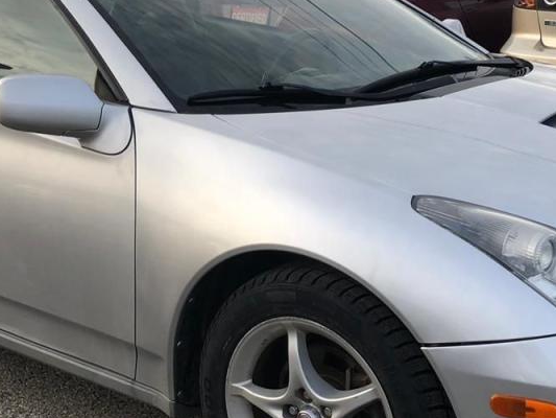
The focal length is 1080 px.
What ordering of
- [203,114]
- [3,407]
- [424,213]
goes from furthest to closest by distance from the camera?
[3,407], [203,114], [424,213]

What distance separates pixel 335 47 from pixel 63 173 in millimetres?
893

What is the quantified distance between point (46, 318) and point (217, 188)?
727mm

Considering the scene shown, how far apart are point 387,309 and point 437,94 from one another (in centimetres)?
95

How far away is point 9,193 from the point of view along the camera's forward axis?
2905 millimetres

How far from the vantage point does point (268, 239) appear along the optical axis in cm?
239

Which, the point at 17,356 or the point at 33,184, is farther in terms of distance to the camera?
the point at 17,356

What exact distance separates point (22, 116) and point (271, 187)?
0.67 meters

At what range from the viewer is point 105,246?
2.71 m

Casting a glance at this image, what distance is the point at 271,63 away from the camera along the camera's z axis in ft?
9.76

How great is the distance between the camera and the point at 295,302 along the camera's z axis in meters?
2.36

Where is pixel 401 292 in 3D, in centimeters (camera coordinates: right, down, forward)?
(25, 17, 219)

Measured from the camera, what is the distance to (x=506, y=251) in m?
2.20

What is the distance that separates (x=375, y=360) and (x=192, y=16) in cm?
125

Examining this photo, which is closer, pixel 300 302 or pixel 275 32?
pixel 300 302

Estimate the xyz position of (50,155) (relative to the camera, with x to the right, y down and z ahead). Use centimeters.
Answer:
(-59, -14, 283)

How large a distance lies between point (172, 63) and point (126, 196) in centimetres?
41

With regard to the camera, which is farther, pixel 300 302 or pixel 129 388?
pixel 129 388

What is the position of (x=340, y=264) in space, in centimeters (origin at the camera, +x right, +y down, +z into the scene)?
(13, 12, 227)

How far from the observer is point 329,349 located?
245 centimetres

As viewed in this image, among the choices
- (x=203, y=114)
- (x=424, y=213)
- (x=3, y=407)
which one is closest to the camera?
(x=424, y=213)

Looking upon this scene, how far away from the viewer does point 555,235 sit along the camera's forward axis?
223 cm

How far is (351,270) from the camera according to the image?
226cm
